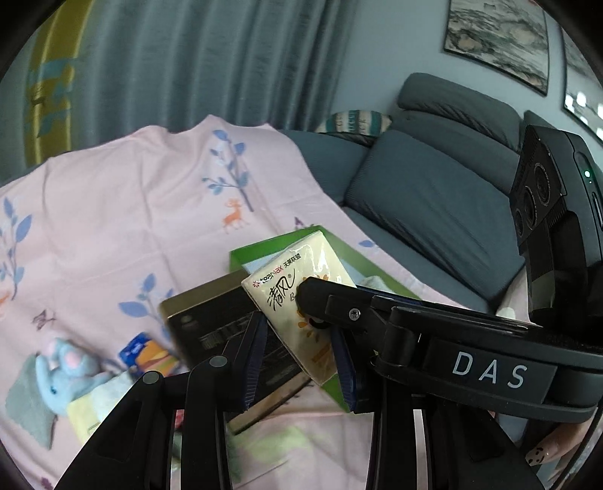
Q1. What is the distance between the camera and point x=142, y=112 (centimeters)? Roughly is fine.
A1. Seen from the camera, point x=142, y=112 lies at a depth of 57 centimeters.

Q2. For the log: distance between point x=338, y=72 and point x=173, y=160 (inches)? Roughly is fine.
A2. Point x=338, y=72 and point x=173, y=160 sit about 45 inches from each other.

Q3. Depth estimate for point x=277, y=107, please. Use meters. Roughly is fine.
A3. The range from the camera to point x=277, y=107 is 1.00 meters.

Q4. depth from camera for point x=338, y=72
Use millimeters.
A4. The distance between the lens and point x=338, y=72 is 1007 millimeters.

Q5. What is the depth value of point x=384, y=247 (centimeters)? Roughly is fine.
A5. The distance from the camera to point x=384, y=247 is 64 centimeters.

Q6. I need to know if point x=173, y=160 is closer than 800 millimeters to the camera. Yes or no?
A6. Yes.

